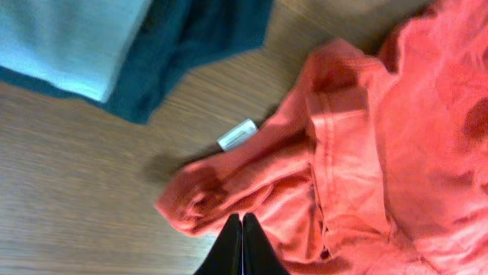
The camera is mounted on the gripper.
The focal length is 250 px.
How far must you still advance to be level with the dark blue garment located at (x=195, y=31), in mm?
Roughly 94 mm ahead of the tips.
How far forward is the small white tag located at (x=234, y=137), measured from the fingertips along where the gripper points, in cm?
Looks like 11.6 cm.
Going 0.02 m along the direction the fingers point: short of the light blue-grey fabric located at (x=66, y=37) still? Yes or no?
Yes.
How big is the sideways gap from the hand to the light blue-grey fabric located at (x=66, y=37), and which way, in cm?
Approximately 7.0 cm to the left.
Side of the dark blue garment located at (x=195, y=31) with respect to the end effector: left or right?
I'd say left.
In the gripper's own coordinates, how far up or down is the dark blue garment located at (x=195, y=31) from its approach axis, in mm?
It's 64 mm up in the gripper's frame.
